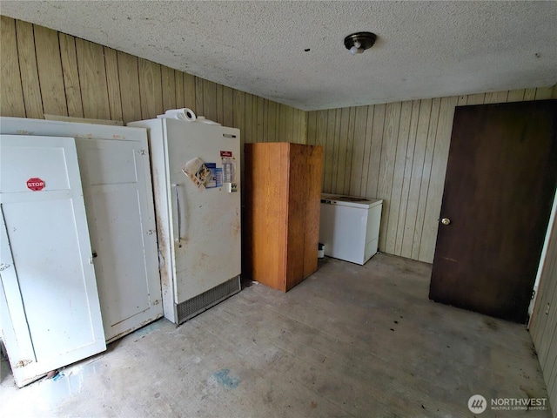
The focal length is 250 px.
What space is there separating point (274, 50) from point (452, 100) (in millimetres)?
2551

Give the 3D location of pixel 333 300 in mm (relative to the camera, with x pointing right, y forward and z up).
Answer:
(594, 2740, -987)

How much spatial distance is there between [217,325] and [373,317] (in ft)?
4.87

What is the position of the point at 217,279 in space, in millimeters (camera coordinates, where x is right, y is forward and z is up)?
(-619, 2574, -707)

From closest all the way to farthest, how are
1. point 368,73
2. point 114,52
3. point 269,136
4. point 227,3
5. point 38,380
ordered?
point 227,3
point 38,380
point 114,52
point 368,73
point 269,136

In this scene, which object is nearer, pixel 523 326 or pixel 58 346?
pixel 58 346

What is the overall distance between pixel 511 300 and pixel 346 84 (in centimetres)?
270

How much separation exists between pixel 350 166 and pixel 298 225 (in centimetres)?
178

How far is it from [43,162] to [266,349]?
6.57ft

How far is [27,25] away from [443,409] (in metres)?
3.58

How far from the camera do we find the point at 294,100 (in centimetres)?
369

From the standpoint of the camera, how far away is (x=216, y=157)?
2.35 metres

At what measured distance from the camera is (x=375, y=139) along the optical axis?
386cm

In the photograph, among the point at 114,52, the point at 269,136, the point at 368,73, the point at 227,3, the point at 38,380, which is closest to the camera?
the point at 227,3

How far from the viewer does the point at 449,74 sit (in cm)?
242

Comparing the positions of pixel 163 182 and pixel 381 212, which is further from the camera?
pixel 381 212

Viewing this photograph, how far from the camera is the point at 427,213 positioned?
11.8 feet

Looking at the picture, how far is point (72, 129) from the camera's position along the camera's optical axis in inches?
66.2

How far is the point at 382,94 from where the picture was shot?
3209 millimetres

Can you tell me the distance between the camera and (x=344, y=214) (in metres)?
3.64

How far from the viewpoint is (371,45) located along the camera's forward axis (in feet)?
5.87

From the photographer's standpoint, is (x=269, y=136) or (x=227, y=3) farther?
(x=269, y=136)

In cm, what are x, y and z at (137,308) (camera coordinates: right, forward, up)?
(-121, 218, -85)
